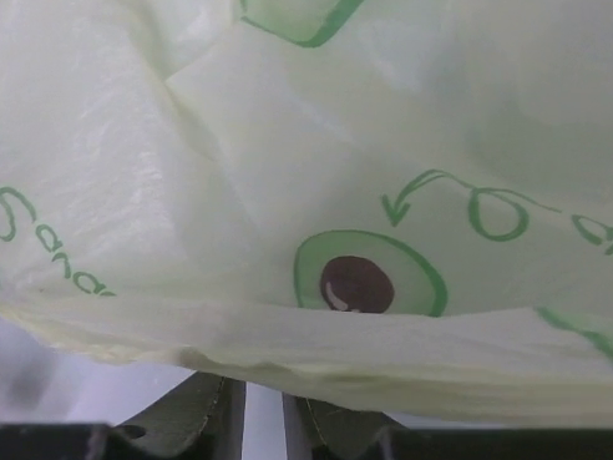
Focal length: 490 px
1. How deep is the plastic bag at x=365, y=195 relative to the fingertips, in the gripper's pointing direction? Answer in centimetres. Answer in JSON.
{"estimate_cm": 1.3}
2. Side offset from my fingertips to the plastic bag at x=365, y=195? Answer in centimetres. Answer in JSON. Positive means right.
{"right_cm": 2.7}
